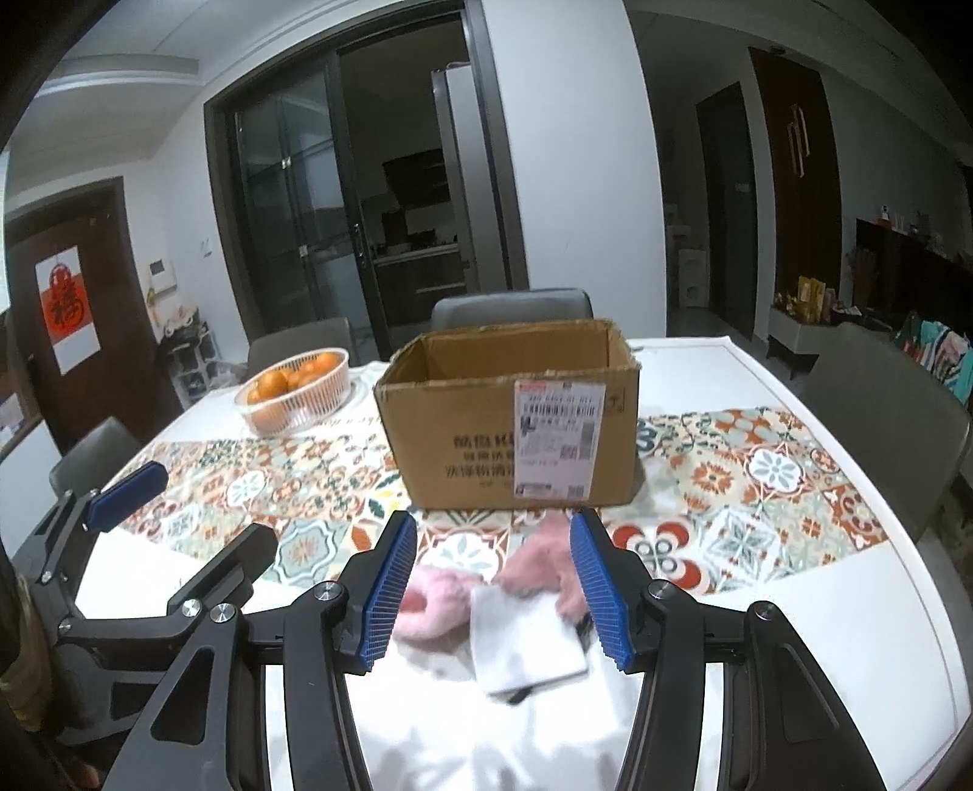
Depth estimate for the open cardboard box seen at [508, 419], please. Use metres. 0.313
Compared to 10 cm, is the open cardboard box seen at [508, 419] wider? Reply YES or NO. YES.
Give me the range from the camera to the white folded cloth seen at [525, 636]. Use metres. 0.219
